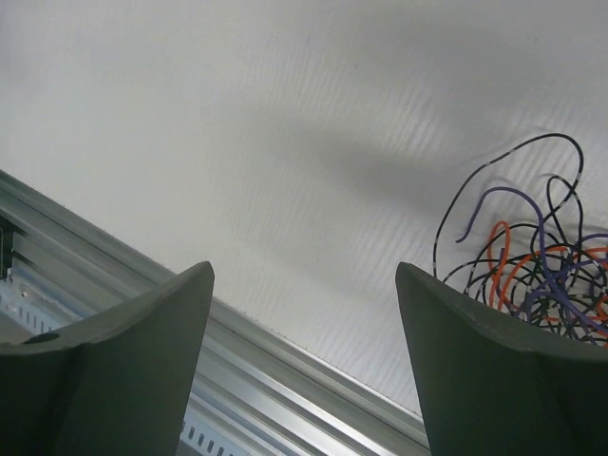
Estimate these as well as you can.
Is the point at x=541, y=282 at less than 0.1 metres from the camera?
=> No
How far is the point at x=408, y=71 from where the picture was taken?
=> 0.205 metres
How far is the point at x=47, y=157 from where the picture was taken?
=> 0.326 metres
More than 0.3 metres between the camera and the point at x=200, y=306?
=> No
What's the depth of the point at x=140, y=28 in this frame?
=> 0.259 metres
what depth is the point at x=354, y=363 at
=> 0.265 metres
